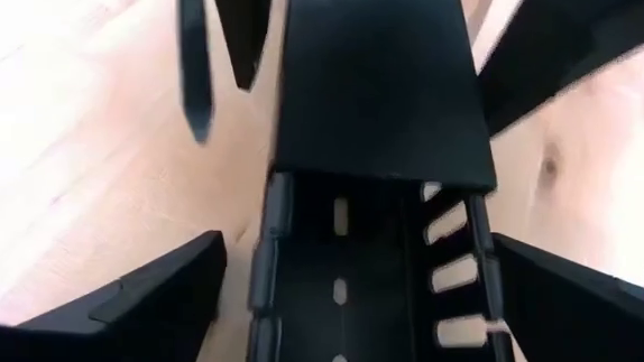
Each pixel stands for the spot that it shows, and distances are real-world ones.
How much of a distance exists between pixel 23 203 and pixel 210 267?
0.06m

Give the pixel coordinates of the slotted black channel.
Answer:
(371, 259)

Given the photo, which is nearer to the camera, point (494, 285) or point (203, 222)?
point (494, 285)

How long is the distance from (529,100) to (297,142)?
0.217 ft

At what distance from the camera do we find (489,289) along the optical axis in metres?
0.08

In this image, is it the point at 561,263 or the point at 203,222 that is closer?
the point at 561,263

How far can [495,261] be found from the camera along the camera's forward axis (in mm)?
80

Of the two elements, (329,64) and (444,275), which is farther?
(444,275)

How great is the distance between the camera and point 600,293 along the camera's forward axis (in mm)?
67

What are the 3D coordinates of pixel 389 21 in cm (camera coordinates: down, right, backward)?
(-4.1, 1.7, -9.3)

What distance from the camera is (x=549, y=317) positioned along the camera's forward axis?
7.9 centimetres

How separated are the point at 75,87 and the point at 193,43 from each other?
44 mm

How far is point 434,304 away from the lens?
0.320ft

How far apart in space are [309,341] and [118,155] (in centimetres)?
8.3

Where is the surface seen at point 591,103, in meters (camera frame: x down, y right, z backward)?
(-0.038, 0.131, -0.175)

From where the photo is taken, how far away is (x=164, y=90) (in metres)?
0.13

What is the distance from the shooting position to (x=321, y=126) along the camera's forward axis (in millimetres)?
75

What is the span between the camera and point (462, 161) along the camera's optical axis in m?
0.08
